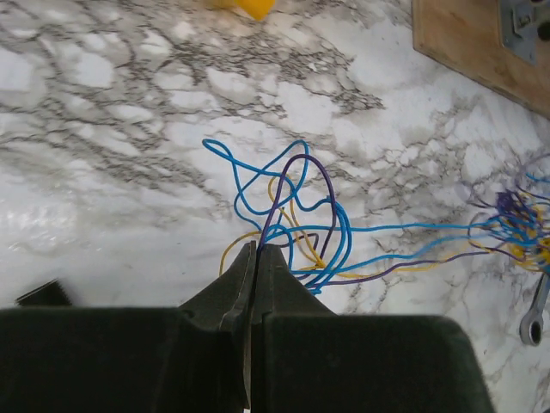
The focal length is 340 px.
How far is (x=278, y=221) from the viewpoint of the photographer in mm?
256

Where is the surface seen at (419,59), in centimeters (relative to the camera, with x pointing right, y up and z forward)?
(16.0, 16.9, 37.4)

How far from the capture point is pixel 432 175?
1.196 feet

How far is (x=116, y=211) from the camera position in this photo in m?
0.198

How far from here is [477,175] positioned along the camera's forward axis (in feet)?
1.359

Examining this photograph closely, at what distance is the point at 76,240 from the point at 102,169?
0.142 feet

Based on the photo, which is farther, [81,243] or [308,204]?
[308,204]

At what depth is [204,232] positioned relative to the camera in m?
0.225

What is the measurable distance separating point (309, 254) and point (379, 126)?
0.150 m

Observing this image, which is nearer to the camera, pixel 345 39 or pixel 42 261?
pixel 42 261

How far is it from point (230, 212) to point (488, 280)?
1.134 feet

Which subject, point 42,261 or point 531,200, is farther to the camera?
point 531,200

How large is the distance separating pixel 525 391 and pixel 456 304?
0.185 metres

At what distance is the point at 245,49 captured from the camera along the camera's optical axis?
0.255 m

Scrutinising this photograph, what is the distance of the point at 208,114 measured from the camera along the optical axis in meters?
0.234

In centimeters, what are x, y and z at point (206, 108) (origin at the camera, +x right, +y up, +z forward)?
(-4.9, 7.1, 23.4)

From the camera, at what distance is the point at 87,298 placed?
18.5cm

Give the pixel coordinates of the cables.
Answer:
(342, 237)
